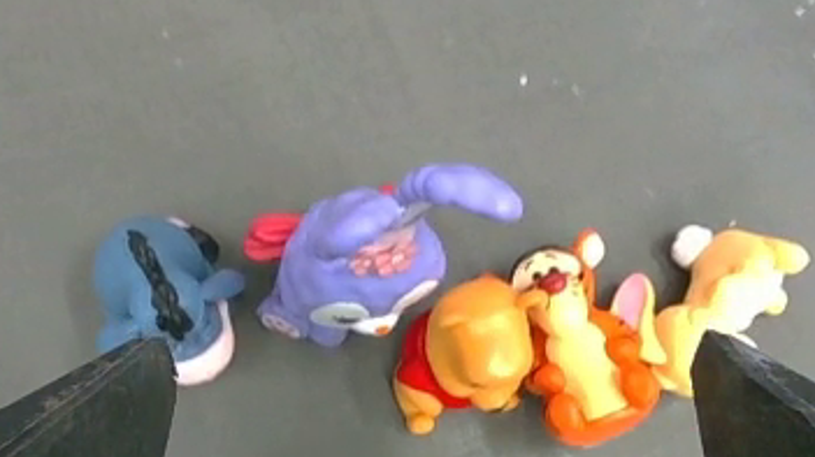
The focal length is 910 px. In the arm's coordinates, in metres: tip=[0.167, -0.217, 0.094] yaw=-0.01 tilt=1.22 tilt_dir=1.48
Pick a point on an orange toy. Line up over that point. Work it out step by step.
Orange toy: pixel (600, 390)
Going straight down, the gripper lands at: (364, 427)
Offset right in the picture: about 0.053 m
Offset up in the picture: about 0.007 m
Picture right, in the arm's axes = (cos(yaw), sin(yaw)) = (cos(-0.01), sin(-0.01)) = (1.000, -0.010)
Picture up, in the arm's axes = (-sin(yaw), cos(yaw)) = (0.010, 1.000)
Move = offset right * picture right + offset up * picture up = 0.053 * (1.000, -0.010) + 0.007 * (0.010, 1.000) = (0.053, 0.006) m
New position = tip + move = (0.167, -0.217) + (0.053, 0.006) = (0.220, -0.211) m
Length of the move = sqrt(0.053^2 + 0.006^2) = 0.053 m
Lined up before moving (within 0.02 m)? 0.053 >= 0.02, so no
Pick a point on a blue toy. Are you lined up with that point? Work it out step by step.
Blue toy: pixel (161, 286)
Going straight down, the gripper lands at: (364, 427)
Offset right in the picture: about -0.047 m
Offset up in the picture: about 0.021 m
Picture right, in the arm's axes = (cos(yaw), sin(yaw)) = (cos(-0.01), sin(-0.01)) = (1.000, -0.010)
Picture up, in the arm's axes = (-sin(yaw), cos(yaw)) = (0.010, 1.000)
Move = offset right * picture right + offset up * picture up = -0.047 * (1.000, -0.010) + 0.021 * (0.010, 1.000) = (-0.047, 0.021) m
New position = tip + move = (0.167, -0.217) + (-0.047, 0.021) = (0.120, -0.196) m
Length of the move = sqrt((-0.047)^2 + 0.021^2) = 0.051 m
Lined up (within 0.02 m)? 0.051 >= 0.02, so no
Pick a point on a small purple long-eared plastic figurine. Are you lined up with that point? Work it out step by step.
Small purple long-eared plastic figurine: pixel (361, 258)
Going straight down, the gripper lands at: (364, 427)
Offset right in the picture: about -0.009 m
Offset up in the picture: about 0.023 m
Picture right, in the arm's axes = (cos(yaw), sin(yaw)) = (cos(-0.01), sin(-0.01)) = (1.000, -0.010)
Picture up, in the arm's axes = (-sin(yaw), cos(yaw)) = (0.010, 1.000)
Move = offset right * picture right + offset up * picture up = -0.009 * (1.000, -0.010) + 0.023 * (0.010, 1.000) = (-0.009, 0.023) m
New position = tip + move = (0.167, -0.217) + (-0.009, 0.023) = (0.158, -0.194) m
Length of the move = sqrt((-0.009)^2 + 0.023^2) = 0.025 m
Lined up (within 0.02 m)? 0.025 >= 0.02, so no
